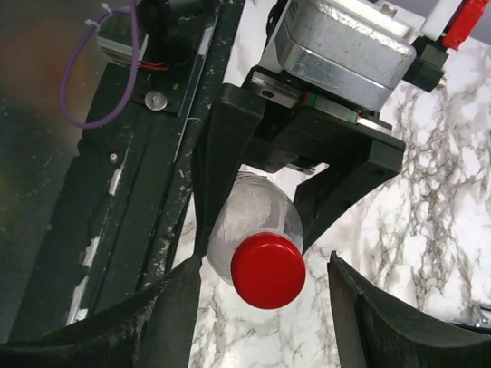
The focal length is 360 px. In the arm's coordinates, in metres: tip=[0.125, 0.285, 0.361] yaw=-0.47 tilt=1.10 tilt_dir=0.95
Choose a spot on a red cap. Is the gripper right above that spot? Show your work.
Red cap: pixel (267, 267)
Where the gripper would land: (264, 266)
Error right in the picture ~ 0.000 m
Error up in the picture ~ -0.001 m
Picture right, in the arm's axes = (cos(yaw), sin(yaw)) = (cos(-0.47), sin(-0.47)) = (0.892, -0.453)
Picture up, in the arm's axes = (-sin(yaw), cos(yaw)) = (0.453, 0.892)
Move = error right * picture right + error up * picture up = 0.000 * (0.892, -0.453) + (-0.001) * (0.453, 0.892) = (0.000, -0.001) m
Target = tip + move = (0.125, 0.285) + (0.000, -0.001) = (0.125, 0.284) m
Length of the move = sqrt(0.000**2 + (-0.001)**2) = 0.001 m
Lined up (within 0.02 m)? 0.001 < 0.02, so yes
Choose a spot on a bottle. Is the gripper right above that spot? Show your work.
Bottle: pixel (255, 246)
Where the gripper would land: (264, 266)
Error right in the picture ~ -0.005 m
Error up in the picture ~ 0.008 m
Picture right, in the arm's axes = (cos(yaw), sin(yaw)) = (cos(-0.47), sin(-0.47)) = (0.892, -0.453)
Picture up, in the arm's axes = (-sin(yaw), cos(yaw)) = (0.453, 0.892)
Move = error right * picture right + error up * picture up = -0.005 * (0.892, -0.453) + 0.008 * (0.453, 0.892) = (-0.001, 0.009) m
Target = tip + move = (0.125, 0.285) + (-0.001, 0.009) = (0.124, 0.294) m
Length of the move = sqrt((-0.001)**2 + 0.009**2) = 0.009 m
Lined up (within 0.02 m)? 0.009 < 0.02, so yes
